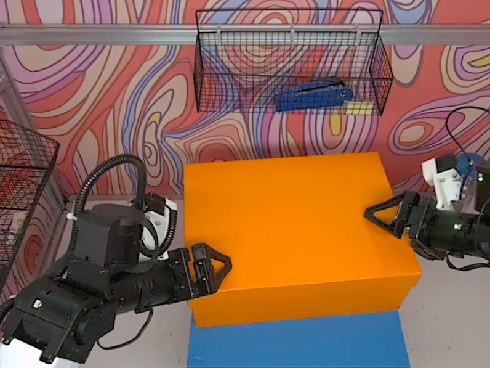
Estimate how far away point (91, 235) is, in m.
0.462
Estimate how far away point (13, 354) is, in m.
0.416
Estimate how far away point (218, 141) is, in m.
1.126
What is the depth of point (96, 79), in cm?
100.6
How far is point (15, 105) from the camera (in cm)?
101.6
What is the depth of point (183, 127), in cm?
109.9
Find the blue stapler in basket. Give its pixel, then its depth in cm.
(338, 94), 87.9 cm
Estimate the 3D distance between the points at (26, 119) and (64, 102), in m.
0.095
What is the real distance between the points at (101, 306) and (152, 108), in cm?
72.6
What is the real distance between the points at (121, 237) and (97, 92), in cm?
68.3
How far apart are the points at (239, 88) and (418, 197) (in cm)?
55.9
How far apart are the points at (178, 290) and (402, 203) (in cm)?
32.9
